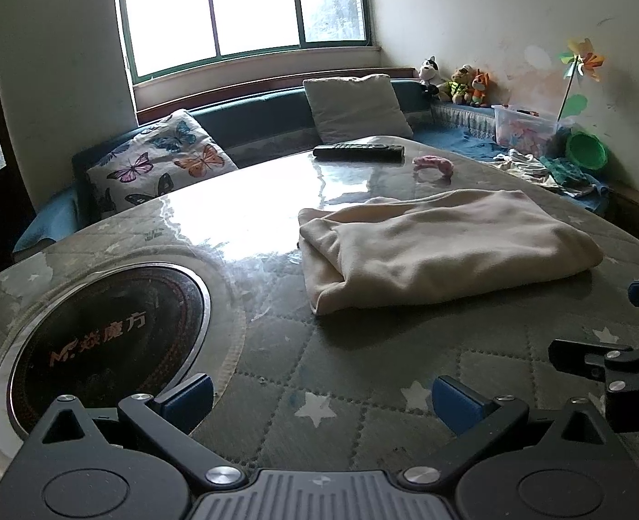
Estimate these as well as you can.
Input: How far does the camera sit from the spot at <145, 353>? A rough figure will do.
Output: 242 millimetres
Input: How far does the camera sit from the spot at <188, 426>? A rough figure will do.
Output: 111 millimetres
Input: How far does the camera sit from the spot at <344, 434>? A rough figure will do.
Output: 170 millimetres
Input: How far does the camera sit from the spot at <450, 338>? A rough figure will do.
Output: 221 millimetres
